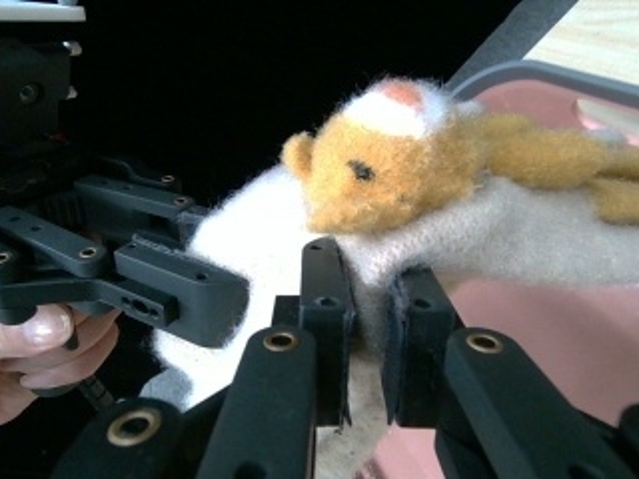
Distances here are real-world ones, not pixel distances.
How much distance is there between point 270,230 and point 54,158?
108 millimetres

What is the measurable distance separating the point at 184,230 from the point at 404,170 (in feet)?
0.333

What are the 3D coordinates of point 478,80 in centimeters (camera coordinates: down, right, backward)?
(-9.4, 9.4, -25.8)

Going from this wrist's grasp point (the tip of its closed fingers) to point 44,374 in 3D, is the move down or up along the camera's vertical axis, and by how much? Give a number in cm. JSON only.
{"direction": "down", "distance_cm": 5.3}

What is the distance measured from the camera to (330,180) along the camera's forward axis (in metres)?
0.100

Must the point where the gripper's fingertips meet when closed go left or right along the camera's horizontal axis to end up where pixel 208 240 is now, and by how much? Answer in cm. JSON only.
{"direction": "left", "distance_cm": 4.4}

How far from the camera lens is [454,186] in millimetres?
98

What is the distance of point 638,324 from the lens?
22.6 centimetres

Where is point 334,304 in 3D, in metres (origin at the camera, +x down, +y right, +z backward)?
(0.011, 0.003, -0.076)

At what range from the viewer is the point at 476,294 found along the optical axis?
11.37 inches

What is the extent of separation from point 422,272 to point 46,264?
113mm

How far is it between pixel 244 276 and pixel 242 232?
0.013m

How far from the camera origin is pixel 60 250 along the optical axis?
0.419ft

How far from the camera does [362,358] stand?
0.099 metres

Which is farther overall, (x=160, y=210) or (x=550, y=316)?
(x=550, y=316)

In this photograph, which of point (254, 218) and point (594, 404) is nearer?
point (254, 218)

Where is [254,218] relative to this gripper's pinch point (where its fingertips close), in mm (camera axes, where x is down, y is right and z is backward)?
(-15, -26, -17)

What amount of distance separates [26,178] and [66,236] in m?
0.040

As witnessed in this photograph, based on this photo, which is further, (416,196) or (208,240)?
(208,240)

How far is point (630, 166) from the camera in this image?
0.375 feet

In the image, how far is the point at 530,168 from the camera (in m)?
0.102

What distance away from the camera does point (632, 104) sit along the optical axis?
0.199 m

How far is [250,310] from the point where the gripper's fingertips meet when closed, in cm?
3.1

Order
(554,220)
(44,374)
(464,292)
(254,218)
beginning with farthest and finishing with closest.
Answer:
(464,292) > (44,374) > (254,218) > (554,220)

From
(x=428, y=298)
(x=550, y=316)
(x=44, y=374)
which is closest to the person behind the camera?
(x=428, y=298)

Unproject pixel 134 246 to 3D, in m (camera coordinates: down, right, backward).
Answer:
(0.002, -0.064, -0.148)
